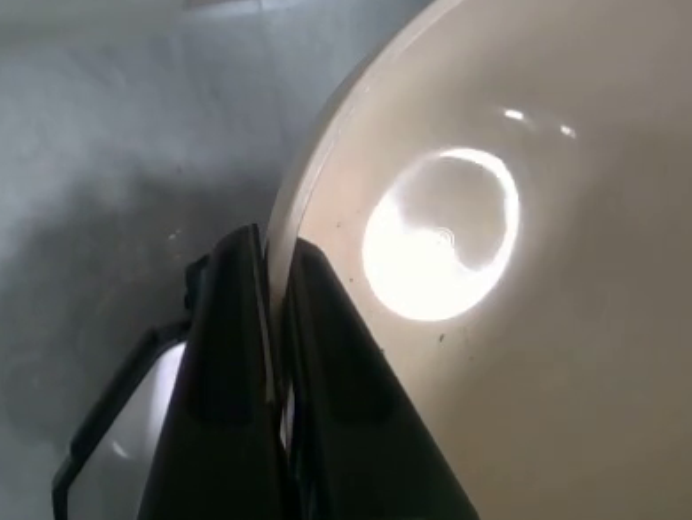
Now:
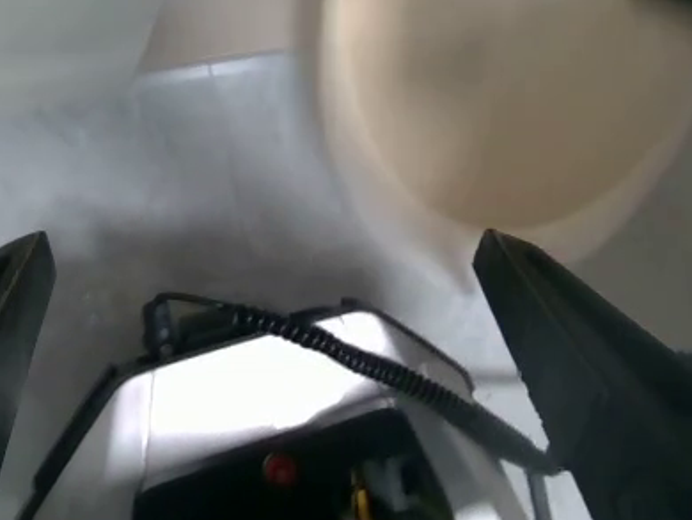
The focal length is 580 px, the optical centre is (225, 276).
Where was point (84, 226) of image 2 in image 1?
[121, 176]
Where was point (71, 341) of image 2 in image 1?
[108, 297]
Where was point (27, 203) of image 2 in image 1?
[62, 151]
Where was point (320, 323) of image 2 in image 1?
hidden
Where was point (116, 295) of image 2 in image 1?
[154, 250]
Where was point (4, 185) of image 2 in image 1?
[37, 132]
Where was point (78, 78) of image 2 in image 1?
[118, 16]
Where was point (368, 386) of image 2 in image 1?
hidden
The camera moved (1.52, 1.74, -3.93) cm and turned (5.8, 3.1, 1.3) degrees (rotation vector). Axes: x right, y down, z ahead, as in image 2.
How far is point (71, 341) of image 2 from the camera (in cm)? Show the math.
In image 1: (108, 297)
Lens distortion: small
Without the rotation = (108, 297) rotated by (-5.8, -3.1, -1.3) degrees = (75, 360)
Disparity in y = 360 - 341 = 19 px
Pixels from centre = 360 - 276 = 84 px
Depth = (focal length * move down - pixels from centre * move ahead) / disparity = (580 * 1.74 - 84 * (-3.93)) / 19 = (1009.2 - (-330.12)) / 19 = 1339.32 / 19 = 70.5 cm
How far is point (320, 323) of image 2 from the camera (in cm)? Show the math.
In image 1: hidden, so can't triangulate
Estimated depth ≈ 50.0 cm
